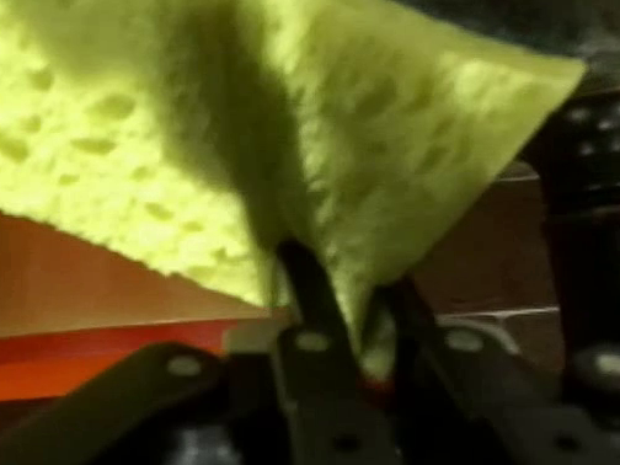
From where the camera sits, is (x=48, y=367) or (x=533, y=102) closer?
(x=533, y=102)

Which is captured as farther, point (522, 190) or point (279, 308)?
point (522, 190)

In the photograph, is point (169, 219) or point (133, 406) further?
point (169, 219)

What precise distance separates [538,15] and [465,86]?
0.080 metres

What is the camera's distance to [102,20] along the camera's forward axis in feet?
0.475

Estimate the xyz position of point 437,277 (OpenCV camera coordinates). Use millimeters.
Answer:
(46, 16, 346)

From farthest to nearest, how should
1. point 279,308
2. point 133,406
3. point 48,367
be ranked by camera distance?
point 48,367 → point 279,308 → point 133,406

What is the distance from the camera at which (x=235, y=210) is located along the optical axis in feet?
0.522

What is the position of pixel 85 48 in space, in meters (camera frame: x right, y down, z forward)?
(-0.038, -0.031, 0.147)

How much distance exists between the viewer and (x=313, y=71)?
0.461ft

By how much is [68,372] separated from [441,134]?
0.127 meters

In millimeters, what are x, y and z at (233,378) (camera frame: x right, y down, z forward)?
(-11, 20, 127)

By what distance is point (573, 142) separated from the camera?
24.6 cm

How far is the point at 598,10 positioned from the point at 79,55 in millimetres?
120

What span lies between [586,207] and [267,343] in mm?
136

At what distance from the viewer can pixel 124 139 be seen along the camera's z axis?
15.3 centimetres

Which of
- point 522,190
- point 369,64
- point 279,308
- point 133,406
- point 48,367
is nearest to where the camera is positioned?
point 133,406

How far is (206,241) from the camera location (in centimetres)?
16.2

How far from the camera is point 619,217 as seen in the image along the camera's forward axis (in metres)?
0.245

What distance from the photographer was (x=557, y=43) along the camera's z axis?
0.210 m

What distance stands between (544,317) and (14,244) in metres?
0.195

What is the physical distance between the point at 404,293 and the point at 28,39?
2.95 inches

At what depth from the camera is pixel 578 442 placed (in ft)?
0.341
